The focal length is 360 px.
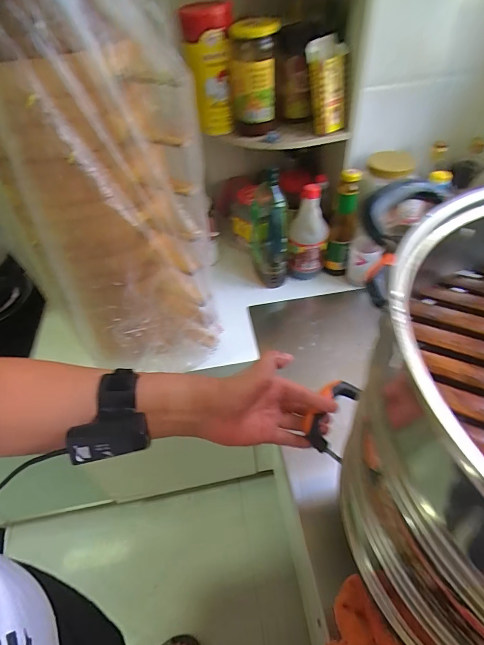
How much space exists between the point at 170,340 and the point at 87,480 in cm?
54.8

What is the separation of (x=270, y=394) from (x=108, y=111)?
1.280ft

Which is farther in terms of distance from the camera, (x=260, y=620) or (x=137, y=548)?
(x=137, y=548)

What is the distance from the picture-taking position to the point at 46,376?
0.356m

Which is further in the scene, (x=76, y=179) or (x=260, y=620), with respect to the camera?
(x=260, y=620)

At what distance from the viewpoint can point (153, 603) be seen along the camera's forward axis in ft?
3.644

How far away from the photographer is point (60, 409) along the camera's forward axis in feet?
1.102

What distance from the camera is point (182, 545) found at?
1214 mm

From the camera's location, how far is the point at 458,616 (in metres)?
0.211

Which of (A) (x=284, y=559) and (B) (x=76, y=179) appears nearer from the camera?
(B) (x=76, y=179)

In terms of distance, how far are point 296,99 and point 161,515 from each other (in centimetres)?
131.1

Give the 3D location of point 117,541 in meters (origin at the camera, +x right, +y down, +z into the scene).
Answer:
(-0.419, 0.740, 1.224)

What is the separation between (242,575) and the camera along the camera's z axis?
112.6cm

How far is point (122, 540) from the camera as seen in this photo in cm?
122.9

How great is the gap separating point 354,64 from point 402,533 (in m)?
0.758

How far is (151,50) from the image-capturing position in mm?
408

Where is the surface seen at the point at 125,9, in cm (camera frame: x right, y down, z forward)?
(-13.0, -35.0, 40.5)

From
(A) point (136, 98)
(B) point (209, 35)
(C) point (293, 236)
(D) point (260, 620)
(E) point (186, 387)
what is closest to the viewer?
(E) point (186, 387)

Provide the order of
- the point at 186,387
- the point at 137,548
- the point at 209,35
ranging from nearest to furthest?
1. the point at 186,387
2. the point at 209,35
3. the point at 137,548

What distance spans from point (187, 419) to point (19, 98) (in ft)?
1.236

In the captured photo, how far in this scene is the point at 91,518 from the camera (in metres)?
1.257

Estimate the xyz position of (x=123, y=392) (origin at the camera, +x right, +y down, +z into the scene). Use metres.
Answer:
(-0.116, 0.068, 0.355)

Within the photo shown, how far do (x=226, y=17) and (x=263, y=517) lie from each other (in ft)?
4.351
